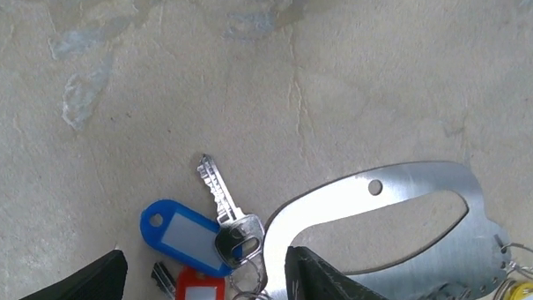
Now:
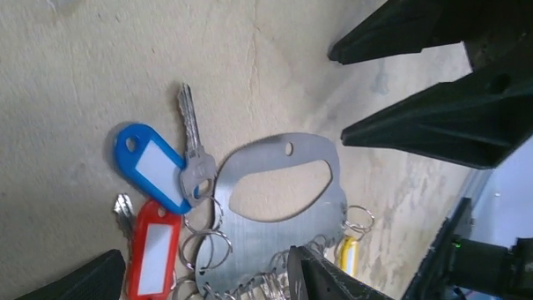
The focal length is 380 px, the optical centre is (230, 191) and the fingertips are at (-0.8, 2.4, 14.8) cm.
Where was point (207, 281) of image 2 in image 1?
out of view
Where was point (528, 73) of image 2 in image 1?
out of view
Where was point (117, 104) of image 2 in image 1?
[141, 187]
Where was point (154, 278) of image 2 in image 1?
out of view
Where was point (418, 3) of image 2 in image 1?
out of view
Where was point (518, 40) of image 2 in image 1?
out of view
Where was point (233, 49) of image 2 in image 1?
[268, 99]
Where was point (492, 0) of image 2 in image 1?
out of view
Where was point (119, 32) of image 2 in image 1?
[132, 125]
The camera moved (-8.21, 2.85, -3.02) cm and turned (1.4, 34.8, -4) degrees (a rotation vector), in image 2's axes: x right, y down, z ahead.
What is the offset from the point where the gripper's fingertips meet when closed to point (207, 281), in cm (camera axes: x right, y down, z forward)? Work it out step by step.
Match in image 1: out of view, so can't triangulate
Estimated depth ≈ 19.0 cm
Right of the camera = (x - centre x) * depth / focal length = (207 - 230) * 19.0 / 380 = -1.1 cm
Down from the camera = (y - centre y) * depth / focal length = (281 - 191) * 19.0 / 380 = 4.5 cm
Offset = (right, down, depth) - fingertips = (-1.1, 4.5, 19.0) - (-0.8, 2.4, 14.8) = (-0.3, 2.1, 4.2) cm
Between the fingers? no
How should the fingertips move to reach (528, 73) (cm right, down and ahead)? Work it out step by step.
Match in image 1: out of view, so can't triangulate
Estimated depth ≈ 14.4 cm
Right of the camera ≈ 11.5 cm
Down from the camera ≈ -4.5 cm
Offset = (right, down, depth) - fingertips = (11.5, -4.5, 14.4) - (-0.8, 2.4, 14.8) = (12.3, -6.9, -0.4) cm
Between the fingers? no
